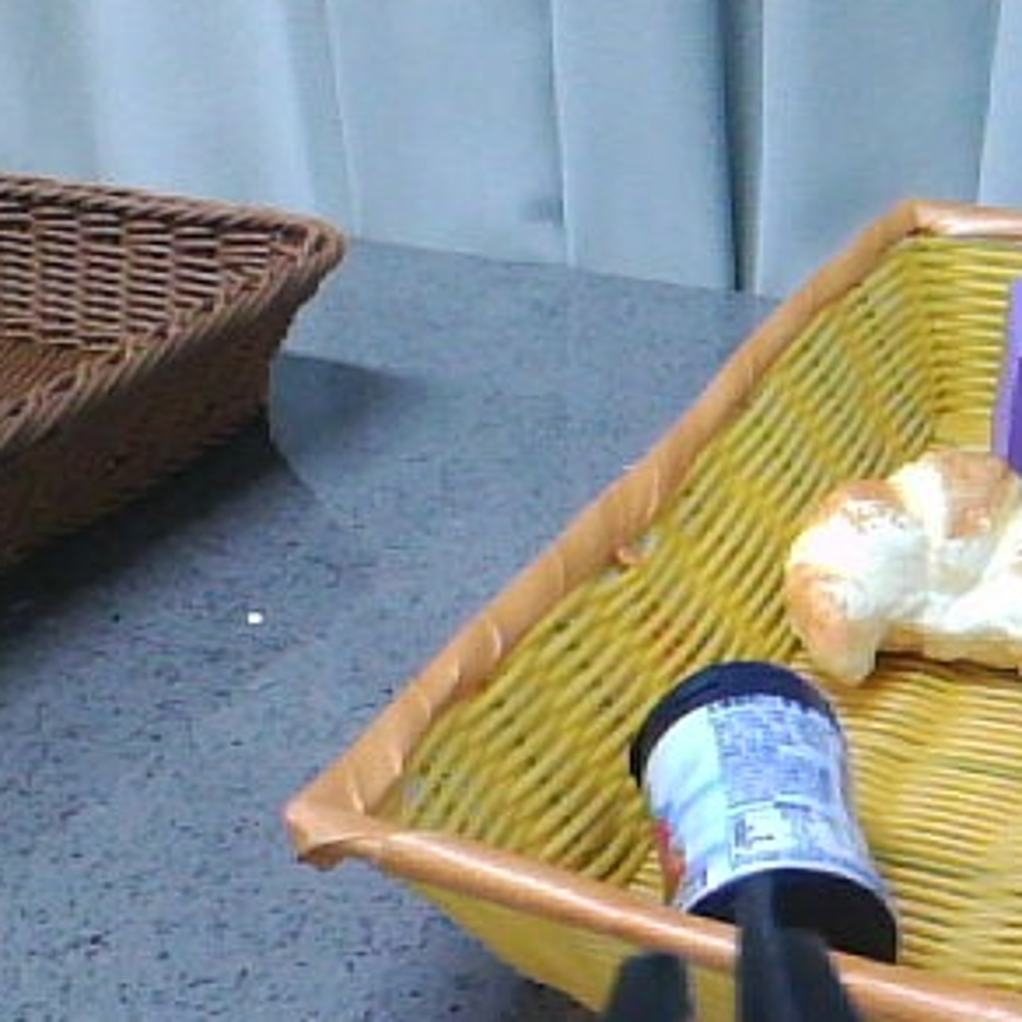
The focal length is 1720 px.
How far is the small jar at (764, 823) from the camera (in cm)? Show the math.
Physical size ≈ 4.2 cm
Edge pixels: (658, 853), (850, 799)
Size in the image = √((850 - 658)² + (853 - 799)²) = 199 px
Depth = focal length × physical size / size in the image = 1720 × 4.2 / 199 = 36.3 cm
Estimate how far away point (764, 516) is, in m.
0.504
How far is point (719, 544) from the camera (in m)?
0.484
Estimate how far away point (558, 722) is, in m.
0.402
